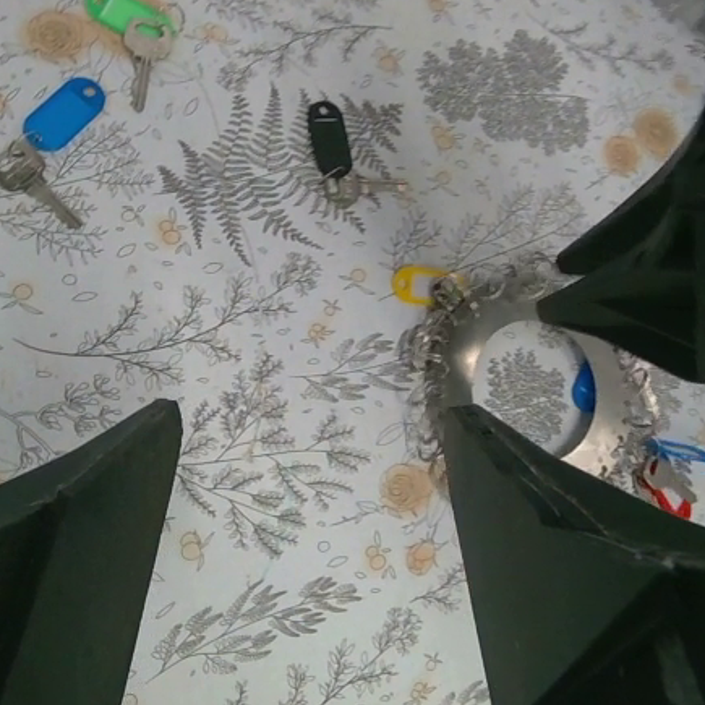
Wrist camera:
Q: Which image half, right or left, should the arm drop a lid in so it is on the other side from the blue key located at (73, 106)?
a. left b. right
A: b
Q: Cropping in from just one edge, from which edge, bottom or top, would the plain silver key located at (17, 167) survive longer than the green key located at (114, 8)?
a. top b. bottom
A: a
